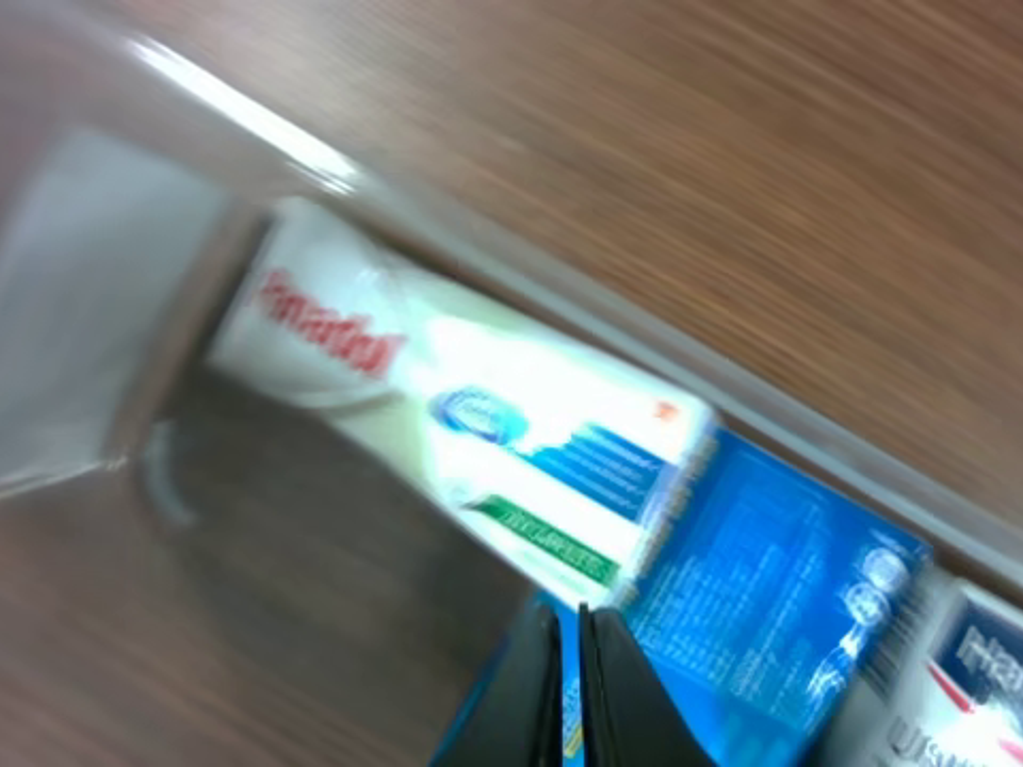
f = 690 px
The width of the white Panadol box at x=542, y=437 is 0.048m.
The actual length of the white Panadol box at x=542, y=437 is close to 0.119m.
